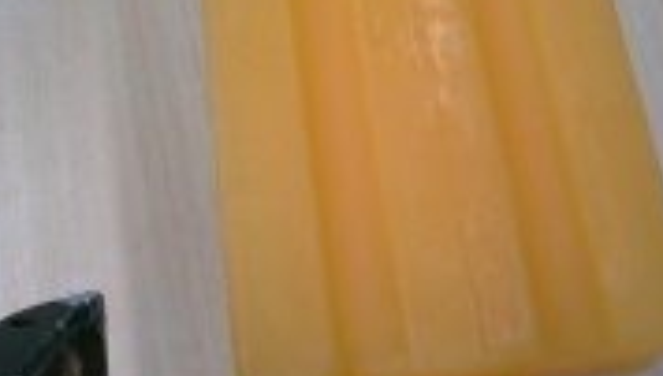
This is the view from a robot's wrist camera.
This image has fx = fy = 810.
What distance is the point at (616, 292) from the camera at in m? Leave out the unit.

0.121

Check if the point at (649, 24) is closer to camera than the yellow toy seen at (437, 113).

nope

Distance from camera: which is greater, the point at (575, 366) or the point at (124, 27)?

point at (124, 27)

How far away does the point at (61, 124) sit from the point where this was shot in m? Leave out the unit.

0.229

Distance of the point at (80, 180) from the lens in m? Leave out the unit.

0.222

